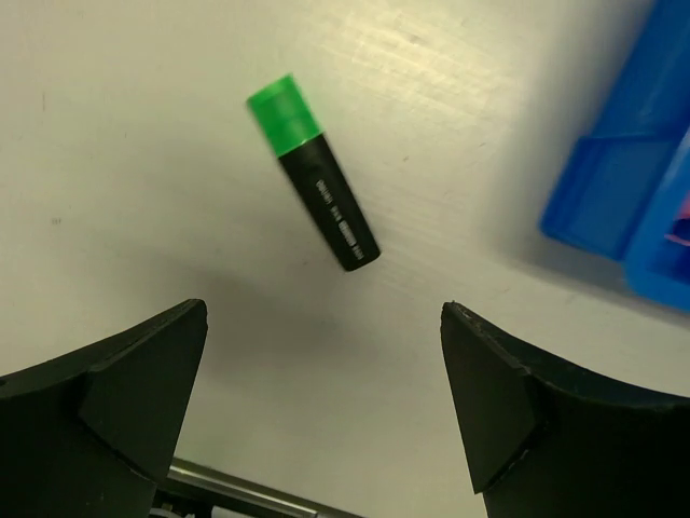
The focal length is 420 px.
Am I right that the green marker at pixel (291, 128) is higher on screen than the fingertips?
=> Yes.
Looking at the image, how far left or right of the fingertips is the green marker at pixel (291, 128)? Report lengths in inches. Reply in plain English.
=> That's 0.7 in to the left.
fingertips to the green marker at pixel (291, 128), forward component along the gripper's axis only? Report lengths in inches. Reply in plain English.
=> Around 4.0 in to go.
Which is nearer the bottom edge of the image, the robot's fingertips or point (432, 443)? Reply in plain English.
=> Point (432, 443) is nearer the bottom of the image than the robot's fingertips.
